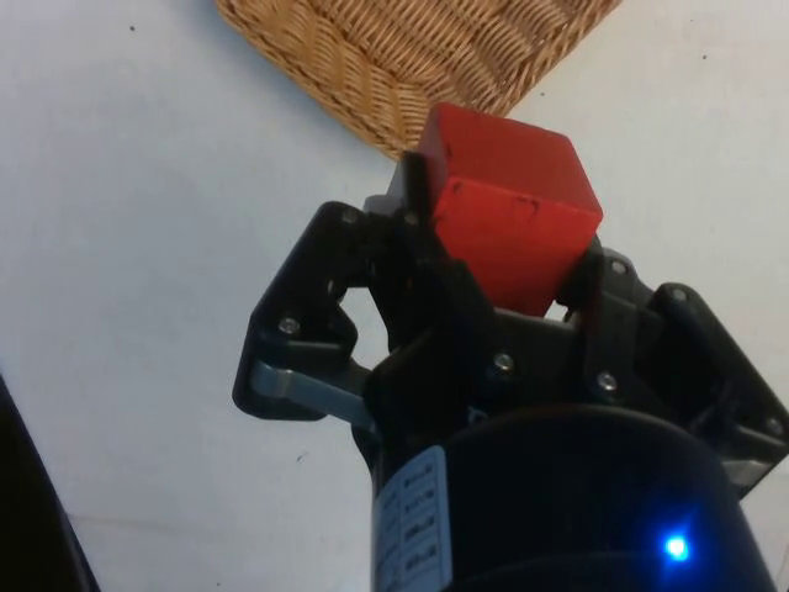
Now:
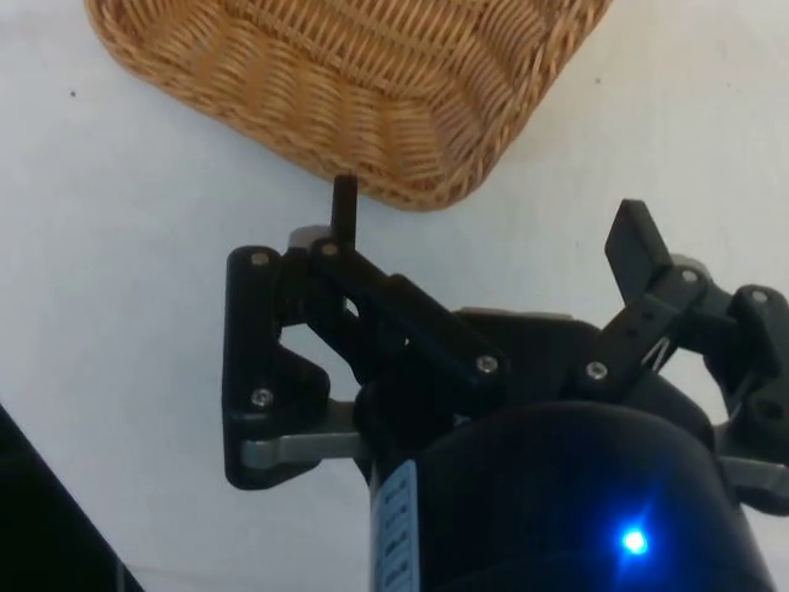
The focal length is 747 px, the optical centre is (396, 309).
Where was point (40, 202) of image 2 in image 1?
[69, 115]
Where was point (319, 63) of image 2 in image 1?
[353, 43]
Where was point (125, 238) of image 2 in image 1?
[139, 158]
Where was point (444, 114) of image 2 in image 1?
[438, 99]
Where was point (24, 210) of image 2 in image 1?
[52, 119]
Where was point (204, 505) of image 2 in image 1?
[140, 412]
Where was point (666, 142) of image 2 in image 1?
[579, 148]
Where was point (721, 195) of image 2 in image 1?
[607, 192]
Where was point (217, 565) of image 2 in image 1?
[136, 472]
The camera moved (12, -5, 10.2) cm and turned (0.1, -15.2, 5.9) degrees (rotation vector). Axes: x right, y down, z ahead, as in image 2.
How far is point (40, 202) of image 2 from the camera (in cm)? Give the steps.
Match in image 1: (69, 115)
Lens distortion: small
With the camera's turn undone = (69, 115) rotated by (-0.1, 15.2, -5.9) degrees = (269, 153)
Parallax in x = 269 − 40 = 229 px
Pixels from centre = 269 − 396 = -127 px
Depth = (focal length × move right − pixels from centre × move ahead) ÷ parallax = (747 × 12 − (-127) × 10.2) ÷ 229 = (8964 − (-1295.4)) ÷ 229 = 10259.4 ÷ 229 = 44.8 cm
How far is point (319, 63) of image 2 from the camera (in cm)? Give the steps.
Match in image 1: (353, 43)
Lens distortion: small
With the camera's turn undone = (353, 43) rotated by (-0.1, 15.2, -5.9) degrees = (525, 36)
Parallax in x = 525 − 319 = 206 px
Pixels from centre = 525 − 396 = 129 px
Depth = (focal length × move right − pixels from centre × move ahead) ÷ parallax = (747 × 12 − 129 × 10.2) ÷ 206 = (8964 − 1315.8) ÷ 206 = 7648.2 ÷ 206 = 37.1 cm
